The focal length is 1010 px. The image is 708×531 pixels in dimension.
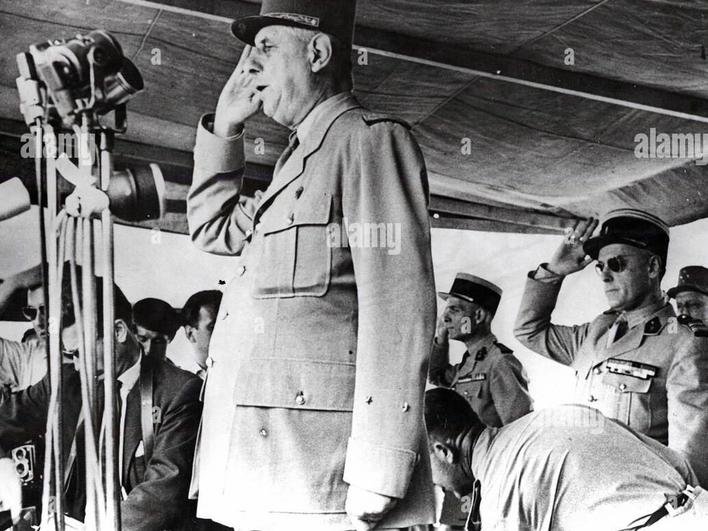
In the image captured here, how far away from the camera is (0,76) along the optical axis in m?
3.51

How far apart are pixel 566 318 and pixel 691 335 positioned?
46 cm

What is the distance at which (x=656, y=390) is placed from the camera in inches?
139

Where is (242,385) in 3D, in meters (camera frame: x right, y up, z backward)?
(-0.36, -0.39, -3.31)

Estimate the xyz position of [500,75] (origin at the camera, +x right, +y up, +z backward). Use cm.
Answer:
(53, 68, -364)

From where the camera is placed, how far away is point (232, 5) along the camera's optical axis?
11.6 feet

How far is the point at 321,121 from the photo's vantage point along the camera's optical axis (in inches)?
135

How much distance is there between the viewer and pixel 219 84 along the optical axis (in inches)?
139

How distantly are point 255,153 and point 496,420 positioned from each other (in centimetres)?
124

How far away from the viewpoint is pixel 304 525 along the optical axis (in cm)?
325

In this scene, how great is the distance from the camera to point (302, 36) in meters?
3.47

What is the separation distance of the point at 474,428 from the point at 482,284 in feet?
1.63

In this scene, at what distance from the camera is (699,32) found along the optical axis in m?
3.67

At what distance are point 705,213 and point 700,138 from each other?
28cm

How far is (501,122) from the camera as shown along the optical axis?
3.63 meters

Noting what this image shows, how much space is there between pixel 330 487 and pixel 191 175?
116cm

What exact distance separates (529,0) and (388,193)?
90 cm

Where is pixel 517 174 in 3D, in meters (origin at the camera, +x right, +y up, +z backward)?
(0.59, 0.33, -3.65)
